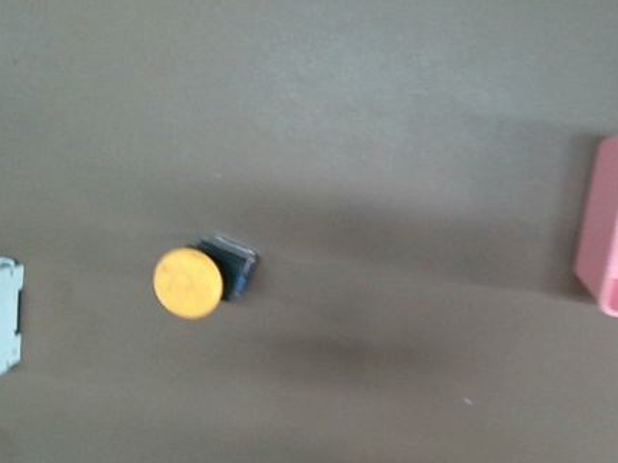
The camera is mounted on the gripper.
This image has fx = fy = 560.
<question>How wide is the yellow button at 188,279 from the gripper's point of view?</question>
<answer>The yellow button at 188,279: about 4.0 cm.</answer>
